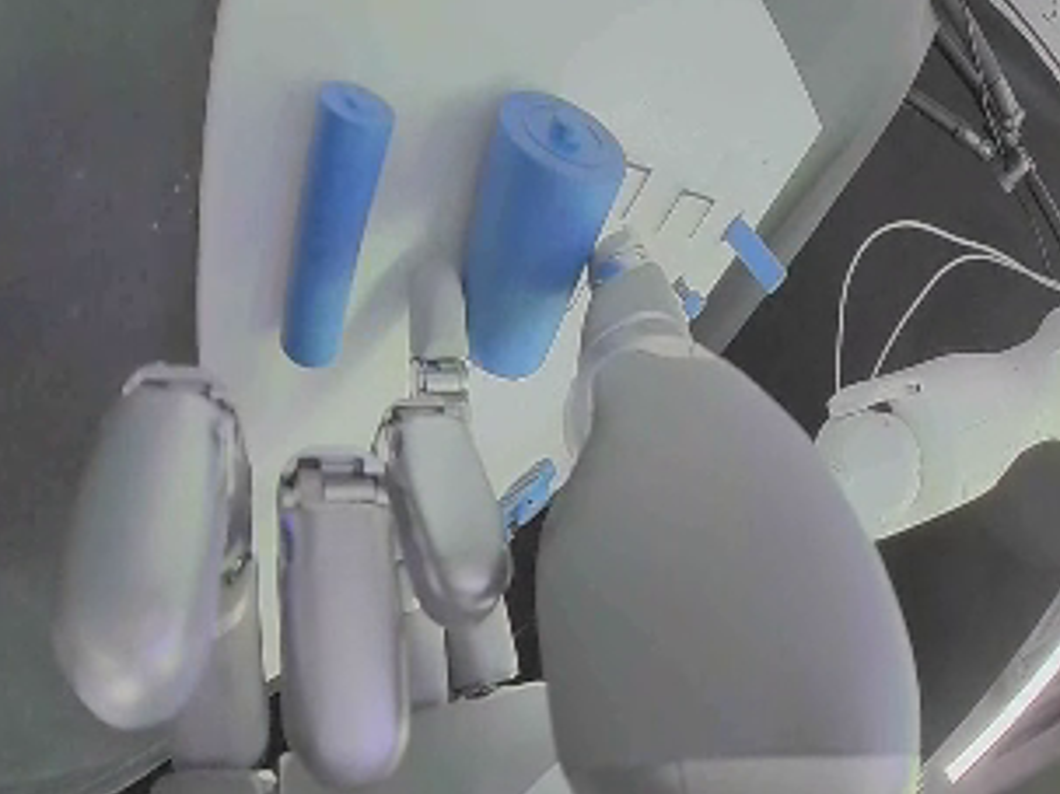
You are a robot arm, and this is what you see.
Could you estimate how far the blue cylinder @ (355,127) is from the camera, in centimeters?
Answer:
7.0 centimeters
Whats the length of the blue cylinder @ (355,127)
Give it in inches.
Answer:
1.9 inches
